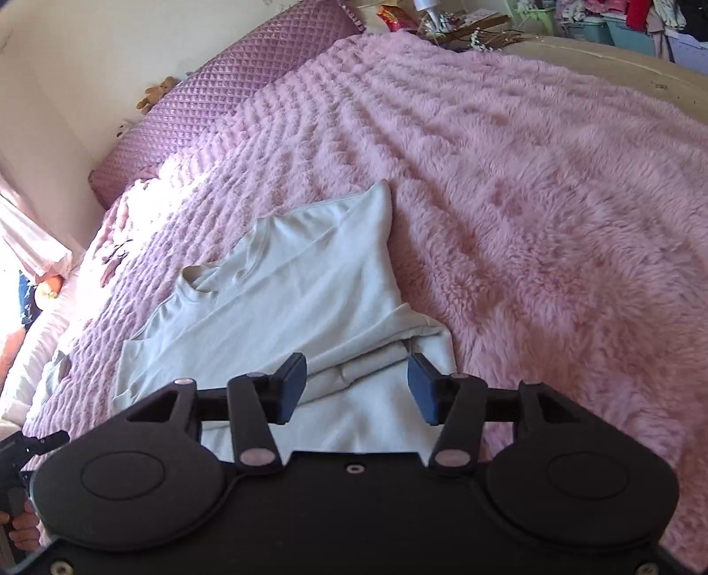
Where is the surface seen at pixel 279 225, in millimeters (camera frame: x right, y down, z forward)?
(-104, -79, 425)

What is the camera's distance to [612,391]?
0.116 meters

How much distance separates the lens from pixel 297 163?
584 mm

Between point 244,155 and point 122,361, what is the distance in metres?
0.817

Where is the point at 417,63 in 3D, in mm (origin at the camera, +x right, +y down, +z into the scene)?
(169, -622, 758)

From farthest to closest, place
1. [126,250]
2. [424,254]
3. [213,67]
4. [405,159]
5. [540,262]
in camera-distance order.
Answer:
[213,67], [126,250], [405,159], [424,254], [540,262]

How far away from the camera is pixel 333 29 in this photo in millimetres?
1349

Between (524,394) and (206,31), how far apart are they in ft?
7.463

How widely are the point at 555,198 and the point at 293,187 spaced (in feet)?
1.313

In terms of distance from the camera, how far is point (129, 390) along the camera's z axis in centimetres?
35.3

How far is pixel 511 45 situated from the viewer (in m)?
0.742

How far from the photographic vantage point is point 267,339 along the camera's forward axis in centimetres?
28.1

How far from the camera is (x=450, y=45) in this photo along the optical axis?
0.914 metres

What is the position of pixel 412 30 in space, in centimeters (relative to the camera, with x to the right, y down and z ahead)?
(21.7, -99.9, 98.7)

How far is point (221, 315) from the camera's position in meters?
0.355

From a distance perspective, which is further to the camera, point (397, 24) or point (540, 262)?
point (397, 24)

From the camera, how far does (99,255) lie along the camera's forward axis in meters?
1.201

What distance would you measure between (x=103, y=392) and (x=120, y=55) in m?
2.208

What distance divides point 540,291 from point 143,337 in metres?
0.548

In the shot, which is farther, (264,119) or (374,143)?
(264,119)

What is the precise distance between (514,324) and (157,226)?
1217 mm

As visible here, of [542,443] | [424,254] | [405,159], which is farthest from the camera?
[405,159]
